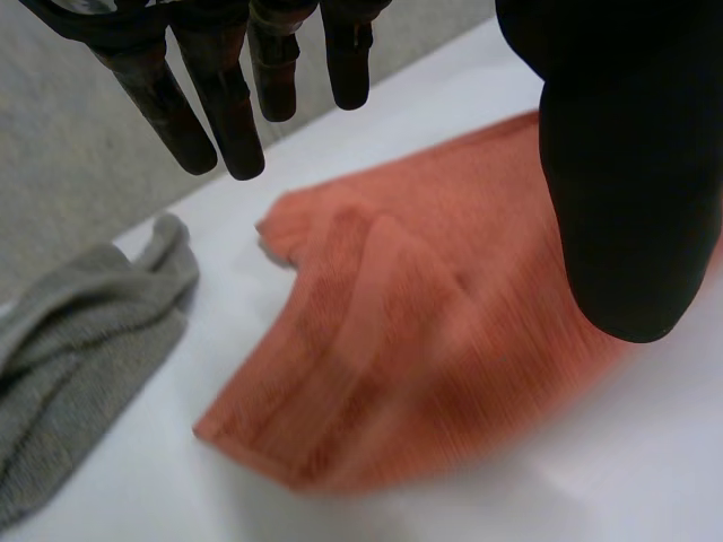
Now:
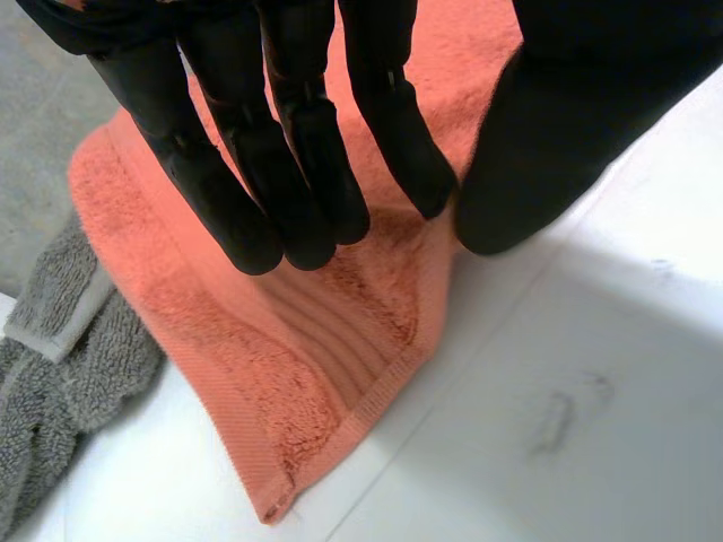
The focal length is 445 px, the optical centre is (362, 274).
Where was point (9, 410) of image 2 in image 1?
out of view
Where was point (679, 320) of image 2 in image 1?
out of view
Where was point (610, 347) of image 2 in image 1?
out of view
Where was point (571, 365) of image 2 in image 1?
out of view
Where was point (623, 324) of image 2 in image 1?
out of view
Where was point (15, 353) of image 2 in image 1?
out of view
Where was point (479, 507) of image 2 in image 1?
out of view
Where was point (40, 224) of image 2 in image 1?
out of view
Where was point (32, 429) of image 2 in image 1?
out of view
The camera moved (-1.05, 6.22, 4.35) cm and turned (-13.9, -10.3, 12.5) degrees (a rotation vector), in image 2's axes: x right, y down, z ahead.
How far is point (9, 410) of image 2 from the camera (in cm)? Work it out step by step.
In image 1: out of view, so can't triangulate
Depth ≈ 21.3 cm
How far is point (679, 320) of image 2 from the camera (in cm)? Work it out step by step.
In image 1: out of view, so can't triangulate
Depth ≈ 10.4 cm
